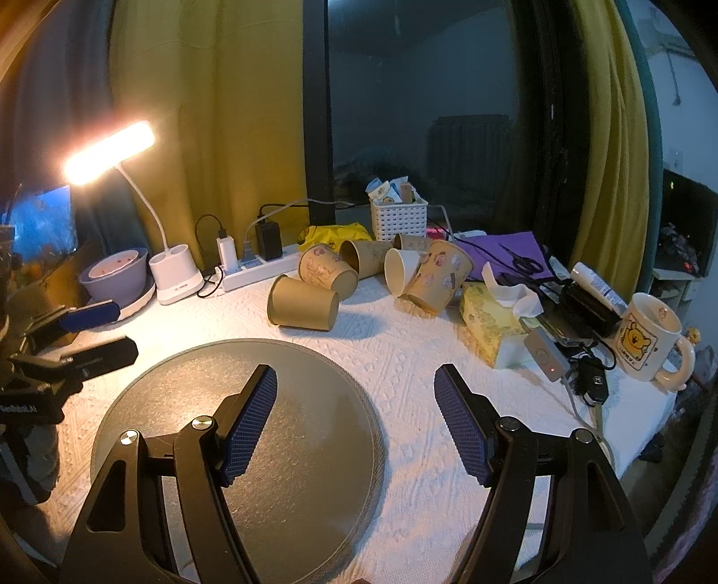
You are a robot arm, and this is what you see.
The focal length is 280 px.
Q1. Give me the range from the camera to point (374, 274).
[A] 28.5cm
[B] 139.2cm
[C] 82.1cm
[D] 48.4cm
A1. D

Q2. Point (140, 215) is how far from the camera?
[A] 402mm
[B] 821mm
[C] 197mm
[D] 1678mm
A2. A

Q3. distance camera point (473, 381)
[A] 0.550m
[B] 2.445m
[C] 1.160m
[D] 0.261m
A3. D

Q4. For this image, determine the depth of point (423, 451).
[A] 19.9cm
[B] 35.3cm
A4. A

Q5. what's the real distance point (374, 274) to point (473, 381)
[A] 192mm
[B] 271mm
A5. B

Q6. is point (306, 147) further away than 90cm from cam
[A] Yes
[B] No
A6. B

